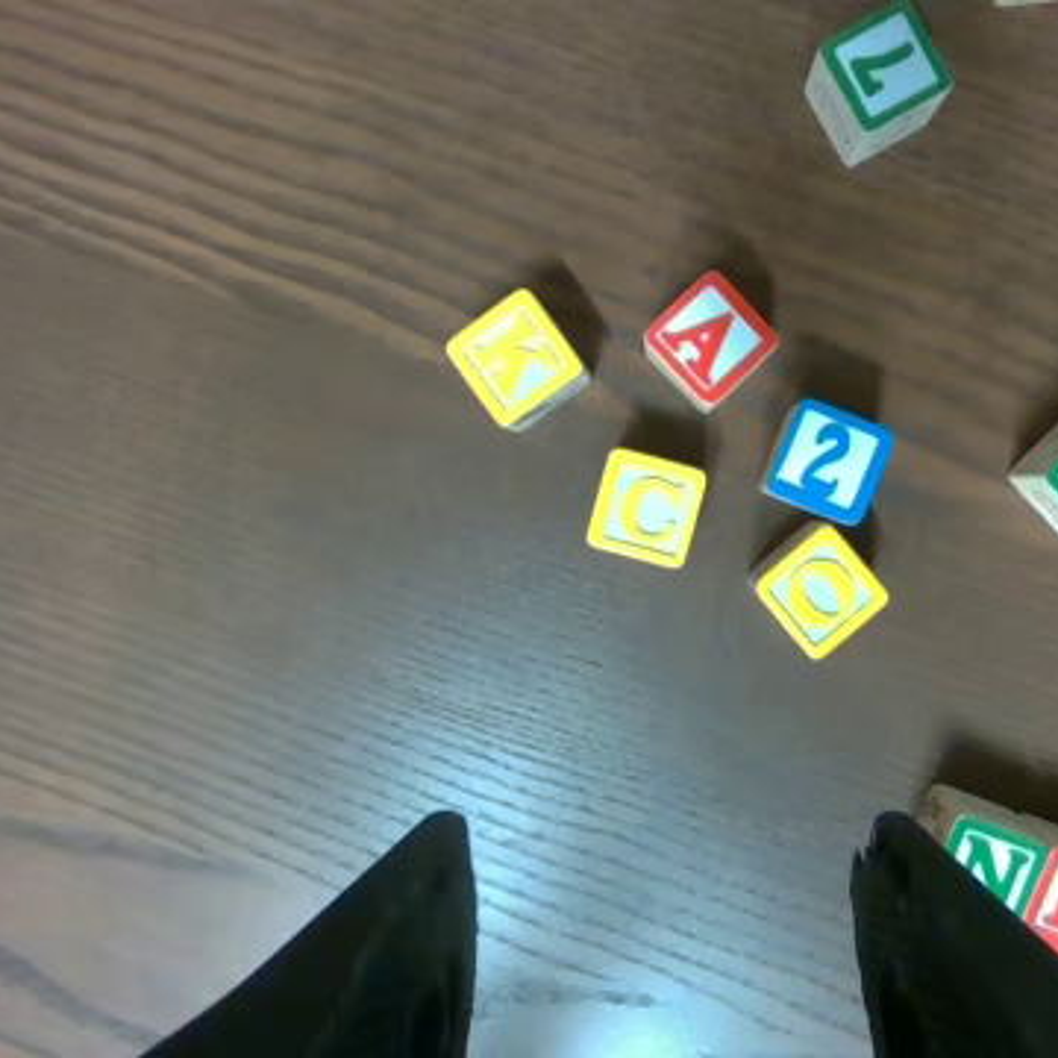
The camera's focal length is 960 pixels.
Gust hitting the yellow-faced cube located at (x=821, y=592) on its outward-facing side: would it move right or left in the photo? left
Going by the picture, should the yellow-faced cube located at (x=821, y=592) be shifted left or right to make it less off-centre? left
